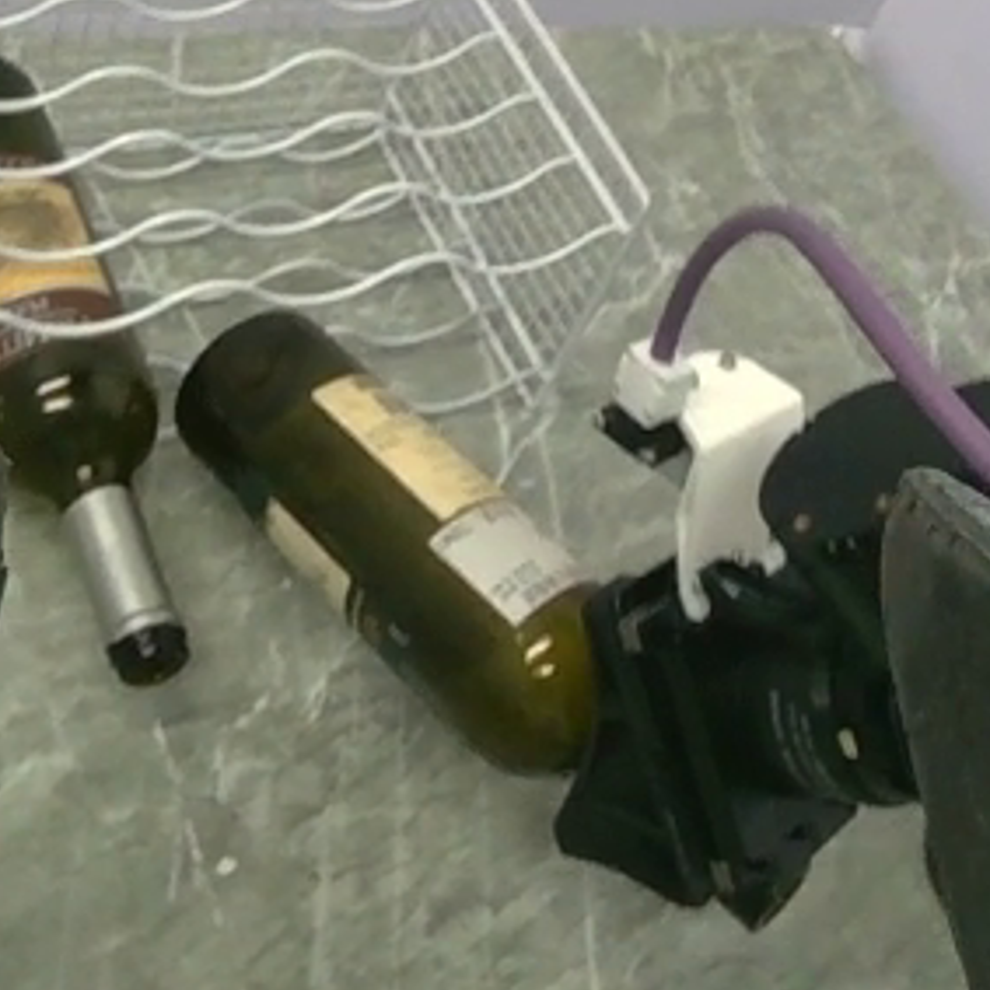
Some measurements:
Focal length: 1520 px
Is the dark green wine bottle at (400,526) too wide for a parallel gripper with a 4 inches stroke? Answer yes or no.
no

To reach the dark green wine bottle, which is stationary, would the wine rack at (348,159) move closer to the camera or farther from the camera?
closer

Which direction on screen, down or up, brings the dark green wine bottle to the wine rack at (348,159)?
up

